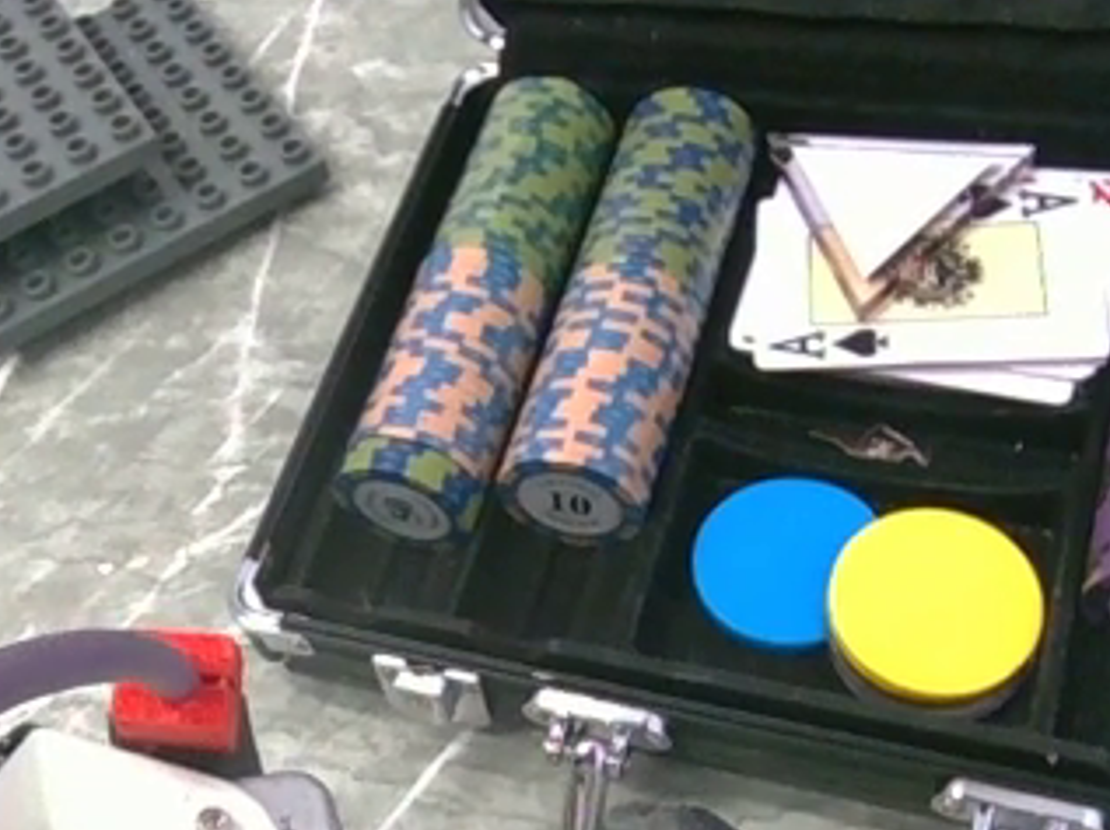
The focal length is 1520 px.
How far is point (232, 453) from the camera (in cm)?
47.3
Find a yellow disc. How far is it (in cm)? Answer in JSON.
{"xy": [936, 593], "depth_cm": 37.0}
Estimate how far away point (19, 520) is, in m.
0.481
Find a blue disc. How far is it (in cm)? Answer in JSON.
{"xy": [772, 541], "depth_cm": 39.7}
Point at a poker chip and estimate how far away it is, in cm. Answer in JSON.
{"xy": [614, 365], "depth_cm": 39.4}
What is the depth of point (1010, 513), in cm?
38.5
